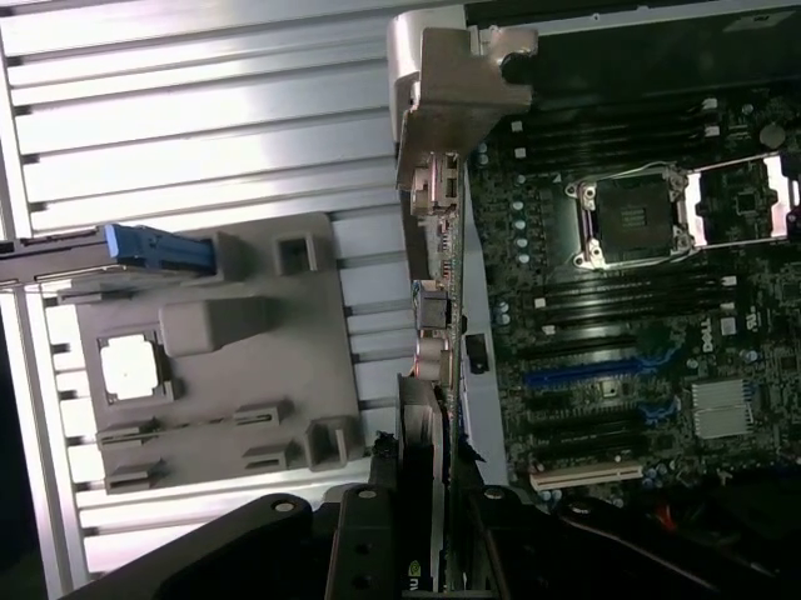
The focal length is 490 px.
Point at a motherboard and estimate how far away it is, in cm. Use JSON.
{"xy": [638, 234], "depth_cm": 38.5}
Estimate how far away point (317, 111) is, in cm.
40.2
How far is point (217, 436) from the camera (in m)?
0.405
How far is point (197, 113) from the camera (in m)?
0.403
